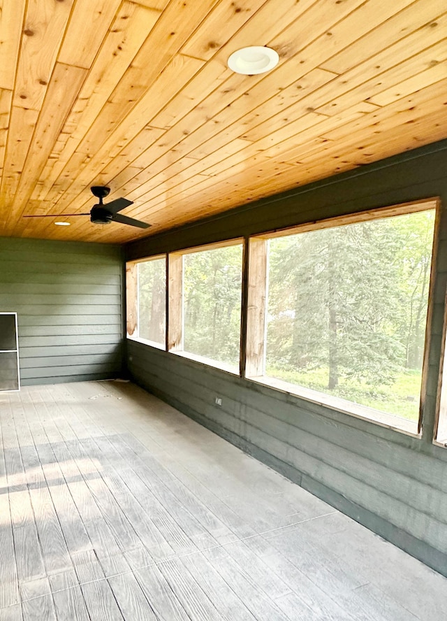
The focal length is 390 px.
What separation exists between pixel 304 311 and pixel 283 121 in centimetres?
498

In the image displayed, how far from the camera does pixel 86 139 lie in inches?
85.0

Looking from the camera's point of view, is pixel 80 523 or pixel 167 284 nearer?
pixel 80 523

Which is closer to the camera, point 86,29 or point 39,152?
point 86,29

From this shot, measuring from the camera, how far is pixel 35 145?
2.27m

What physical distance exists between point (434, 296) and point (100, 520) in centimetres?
259

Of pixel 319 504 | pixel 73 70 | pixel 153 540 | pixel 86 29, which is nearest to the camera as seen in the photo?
pixel 86 29

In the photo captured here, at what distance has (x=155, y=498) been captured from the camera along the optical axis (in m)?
2.96

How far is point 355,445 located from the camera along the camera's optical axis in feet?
8.82

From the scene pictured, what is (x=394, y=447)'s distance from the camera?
244 cm

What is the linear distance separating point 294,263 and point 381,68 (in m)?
5.53

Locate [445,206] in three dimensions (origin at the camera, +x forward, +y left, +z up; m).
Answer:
(2.17, -1.24, 0.58)

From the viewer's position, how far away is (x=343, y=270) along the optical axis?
625cm

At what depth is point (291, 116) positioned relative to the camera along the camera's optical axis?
1853mm

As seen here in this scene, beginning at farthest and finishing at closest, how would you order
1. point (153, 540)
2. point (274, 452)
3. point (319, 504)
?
point (274, 452) → point (319, 504) → point (153, 540)

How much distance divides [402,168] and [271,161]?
809mm

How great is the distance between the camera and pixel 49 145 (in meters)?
2.27

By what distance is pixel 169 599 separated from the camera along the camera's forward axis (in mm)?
1962

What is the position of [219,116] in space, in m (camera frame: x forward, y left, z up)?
(1.85, 0.02, 0.92)

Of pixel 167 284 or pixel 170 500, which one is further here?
pixel 167 284

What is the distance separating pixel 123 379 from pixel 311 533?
516 centimetres

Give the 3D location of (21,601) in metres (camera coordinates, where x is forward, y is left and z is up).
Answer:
(1.93, 1.00, -1.44)

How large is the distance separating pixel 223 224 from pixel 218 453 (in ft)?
7.82
